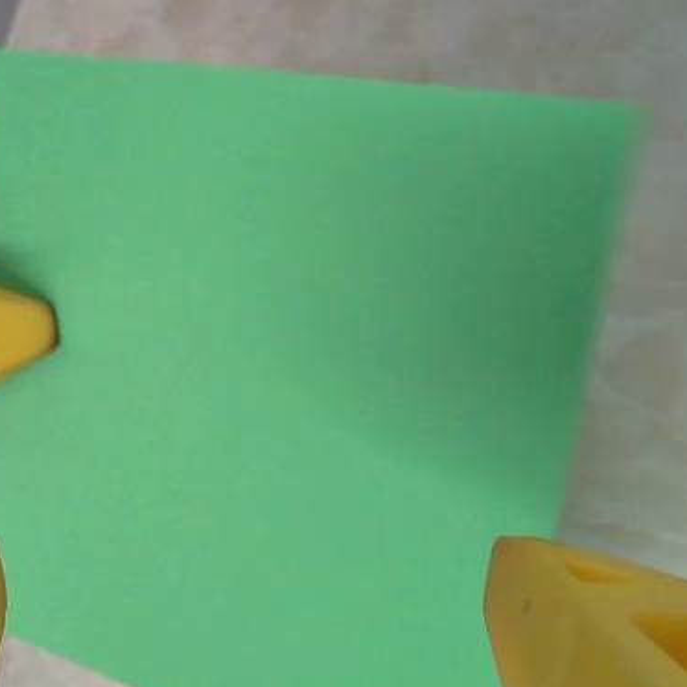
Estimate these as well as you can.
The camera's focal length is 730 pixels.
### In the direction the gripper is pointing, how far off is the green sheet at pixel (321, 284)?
About 9.8 cm.

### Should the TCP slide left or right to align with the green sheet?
Right.

